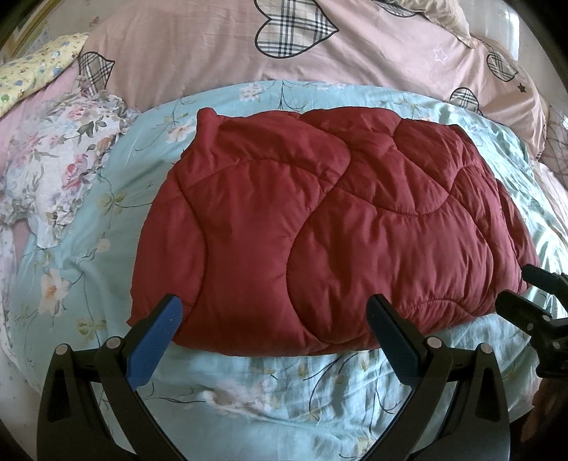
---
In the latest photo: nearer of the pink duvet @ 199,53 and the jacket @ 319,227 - The jacket.
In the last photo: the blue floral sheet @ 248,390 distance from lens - 0.170 metres.
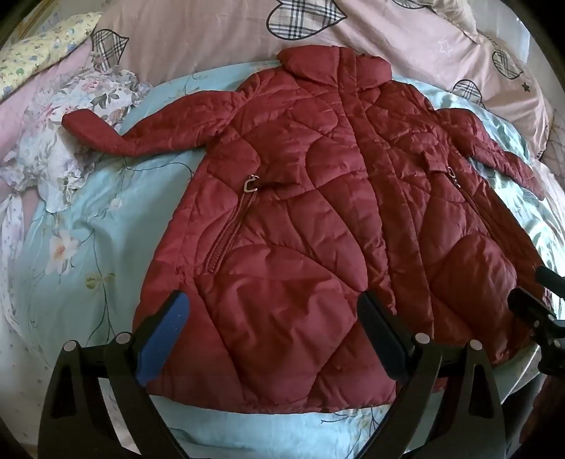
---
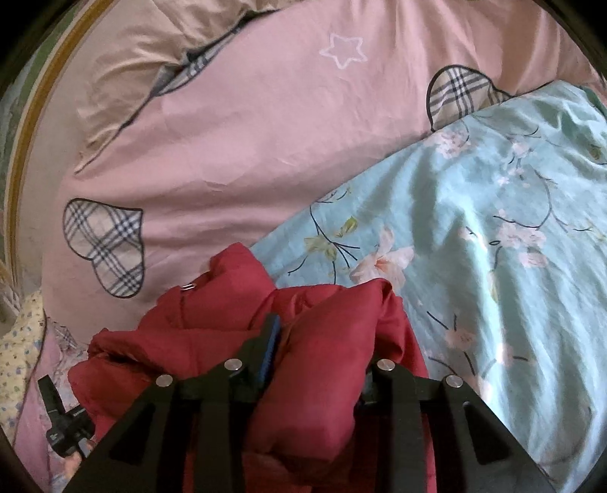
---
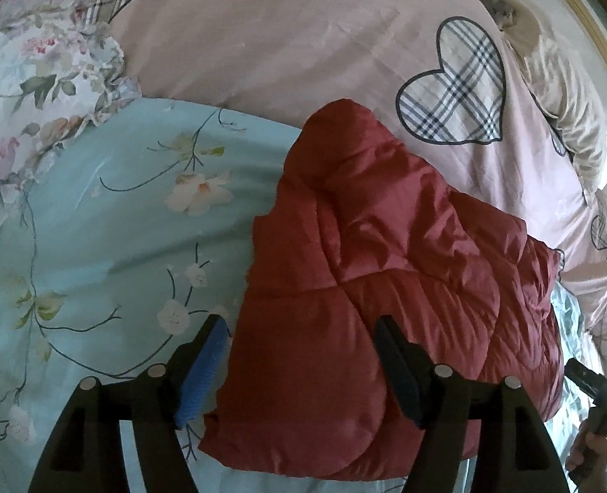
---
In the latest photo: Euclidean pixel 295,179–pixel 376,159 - 0.067 metres.
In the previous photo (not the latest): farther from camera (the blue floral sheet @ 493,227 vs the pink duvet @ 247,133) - The pink duvet.
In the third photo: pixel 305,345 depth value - 0.083 metres.
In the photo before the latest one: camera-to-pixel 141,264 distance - 0.303 metres.
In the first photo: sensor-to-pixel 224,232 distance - 0.167 metres.
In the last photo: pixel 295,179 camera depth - 0.199 metres.
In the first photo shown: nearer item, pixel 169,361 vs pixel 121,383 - Pixel 121,383.
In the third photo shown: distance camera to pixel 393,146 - 0.255 metres.
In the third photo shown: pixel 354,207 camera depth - 0.253 metres.
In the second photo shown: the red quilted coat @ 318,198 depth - 0.242 metres.
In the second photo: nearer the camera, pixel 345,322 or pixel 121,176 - Pixel 345,322.
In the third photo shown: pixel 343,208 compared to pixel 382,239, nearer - Pixel 382,239.
